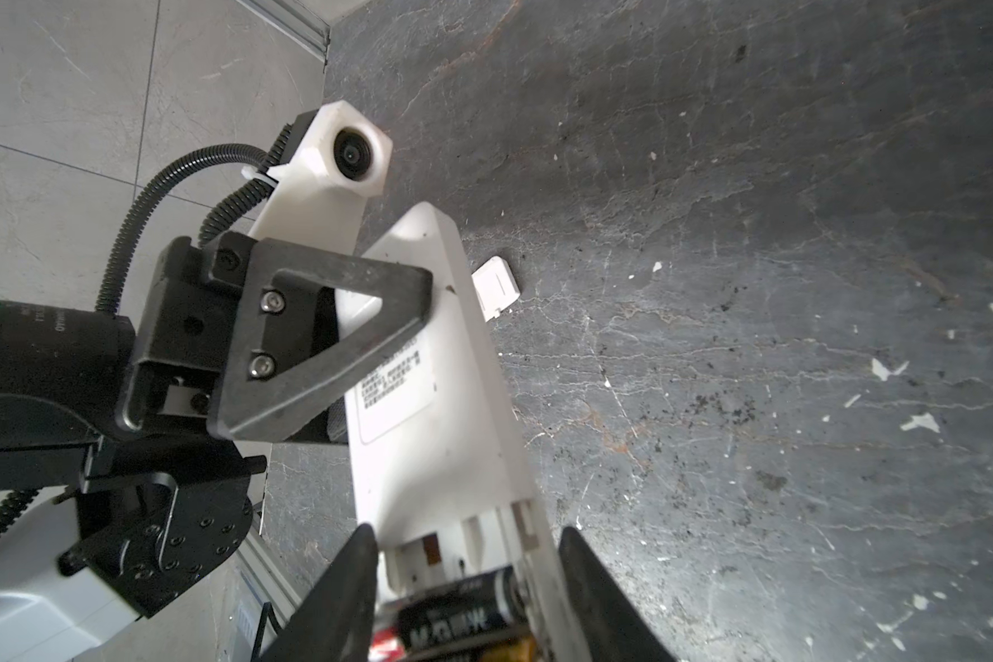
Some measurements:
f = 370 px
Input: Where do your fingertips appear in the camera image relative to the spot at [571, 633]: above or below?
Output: In the camera image, the fingertips are above the spot at [571, 633].
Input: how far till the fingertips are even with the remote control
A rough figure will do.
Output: The remote control: 10 mm.
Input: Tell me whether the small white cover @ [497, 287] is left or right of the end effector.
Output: The answer is right.
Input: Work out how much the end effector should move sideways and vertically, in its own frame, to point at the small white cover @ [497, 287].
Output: Move 26 mm right and 24 mm down.
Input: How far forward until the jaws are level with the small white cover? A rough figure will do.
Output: Something like 229 mm.
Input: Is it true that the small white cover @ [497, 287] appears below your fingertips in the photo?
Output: No.
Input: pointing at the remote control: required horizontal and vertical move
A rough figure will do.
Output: Move 7 mm left and 24 mm up.
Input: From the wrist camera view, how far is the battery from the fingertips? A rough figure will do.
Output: That's about 16 mm.
